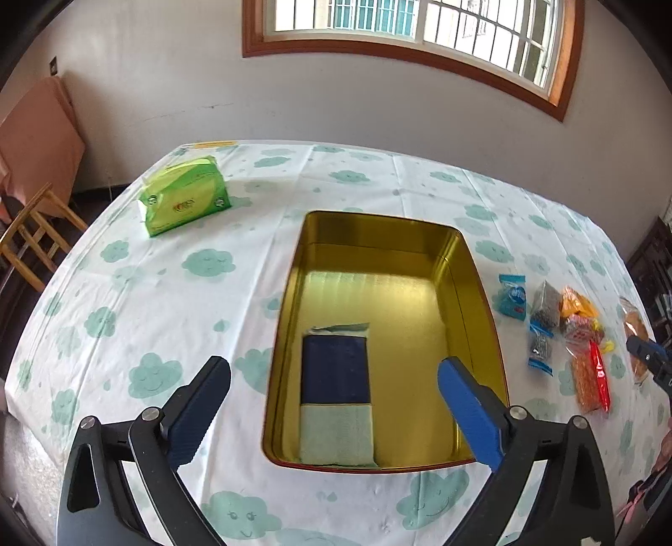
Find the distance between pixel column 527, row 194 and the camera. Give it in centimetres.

47.4 cm

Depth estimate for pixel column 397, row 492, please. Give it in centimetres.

14.8 cm

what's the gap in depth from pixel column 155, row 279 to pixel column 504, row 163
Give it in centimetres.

71.0 cm

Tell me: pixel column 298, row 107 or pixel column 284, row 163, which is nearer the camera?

Pixel column 284, row 163

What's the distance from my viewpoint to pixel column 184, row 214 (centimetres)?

30.4 cm

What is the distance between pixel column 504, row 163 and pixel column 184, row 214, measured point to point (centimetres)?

133.4 cm

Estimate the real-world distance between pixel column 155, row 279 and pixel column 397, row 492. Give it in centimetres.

33.1 cm

